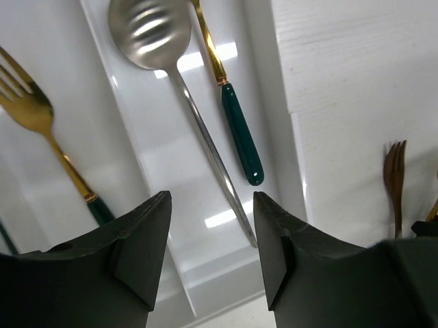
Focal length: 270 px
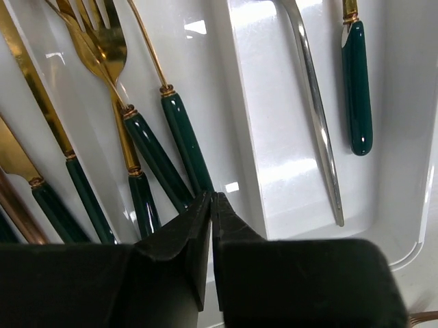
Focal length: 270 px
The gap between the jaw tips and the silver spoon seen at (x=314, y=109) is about 82 millimeters.
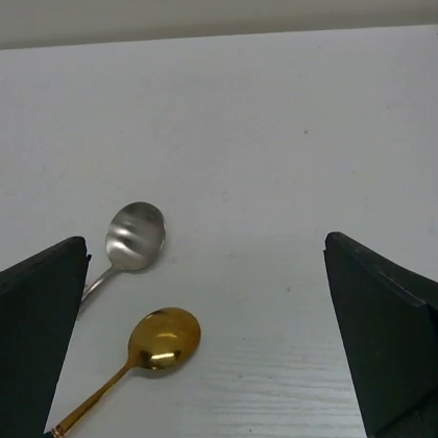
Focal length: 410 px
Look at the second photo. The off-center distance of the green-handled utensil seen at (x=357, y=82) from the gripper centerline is 86 millimeters right.
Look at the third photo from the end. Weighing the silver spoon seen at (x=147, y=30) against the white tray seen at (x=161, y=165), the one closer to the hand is the white tray.
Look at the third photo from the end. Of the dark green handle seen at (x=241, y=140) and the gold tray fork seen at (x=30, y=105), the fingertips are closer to the dark green handle.
